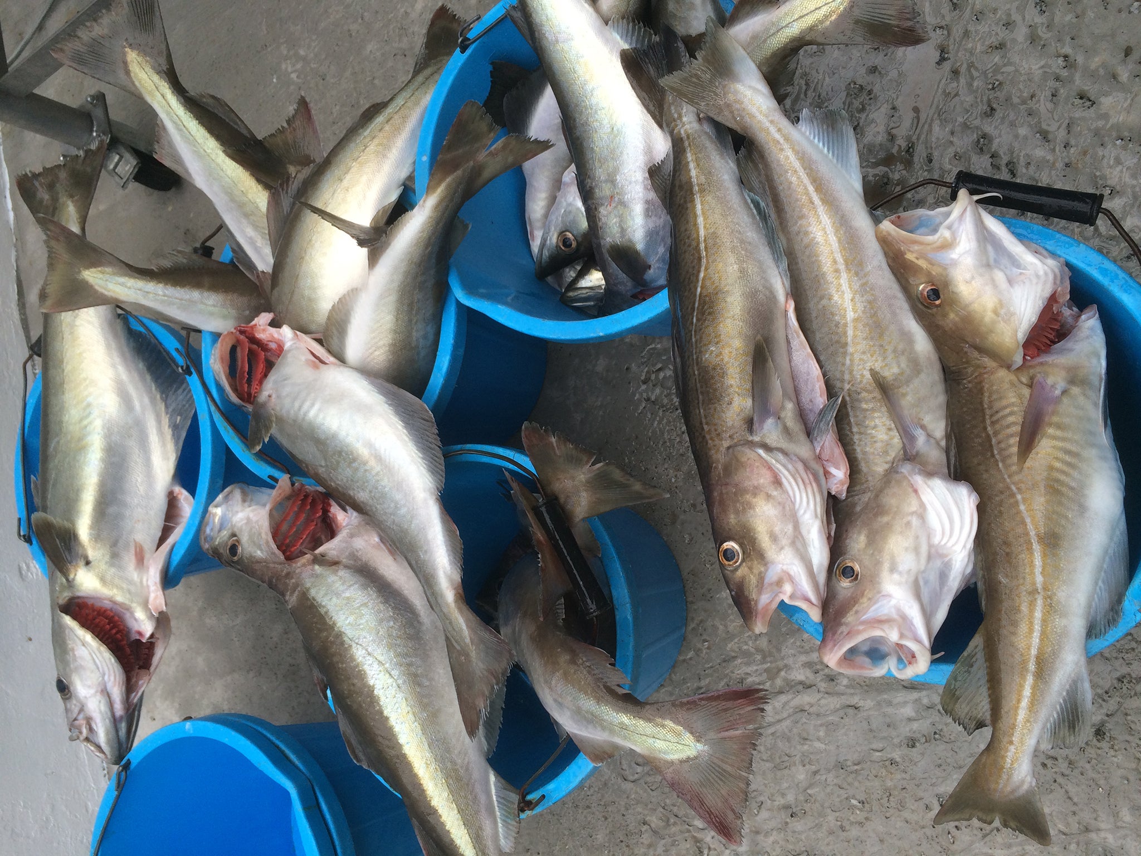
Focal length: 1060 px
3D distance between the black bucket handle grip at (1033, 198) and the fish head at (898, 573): 309 mm
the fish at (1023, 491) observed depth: 717 mm
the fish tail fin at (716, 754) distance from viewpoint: 749 mm
